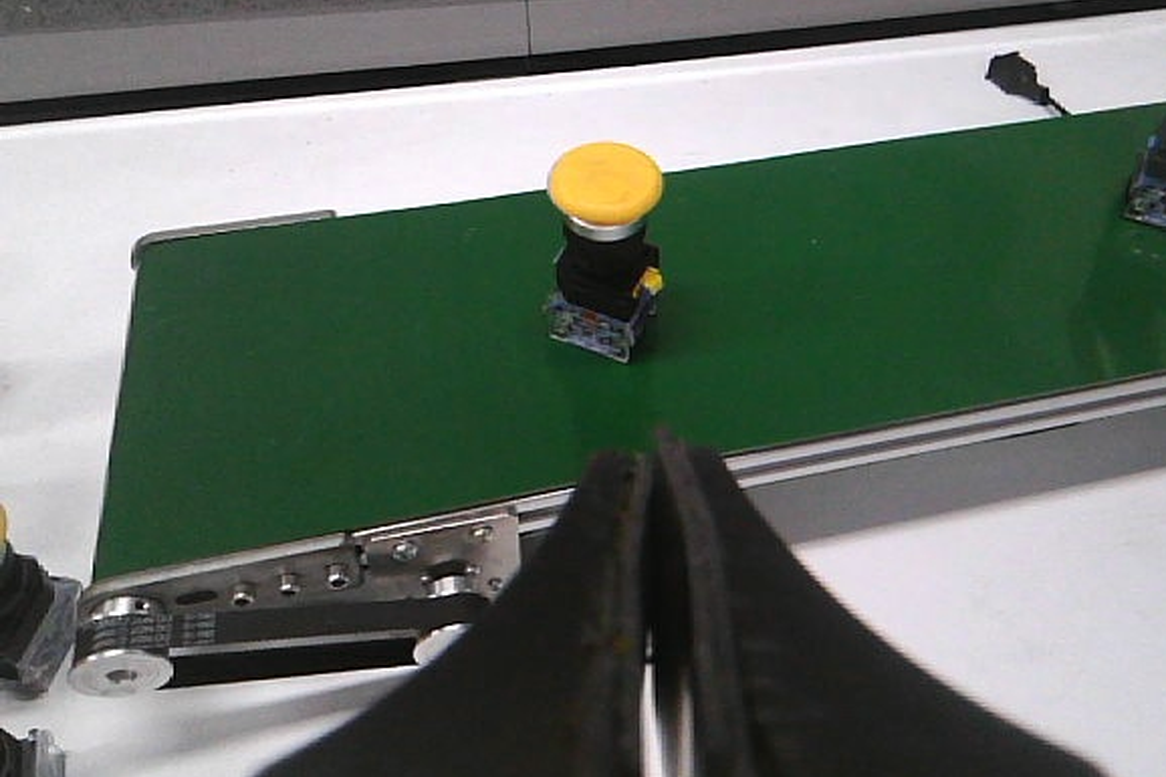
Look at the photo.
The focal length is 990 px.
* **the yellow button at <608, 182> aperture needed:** 35 mm
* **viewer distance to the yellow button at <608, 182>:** 310 mm
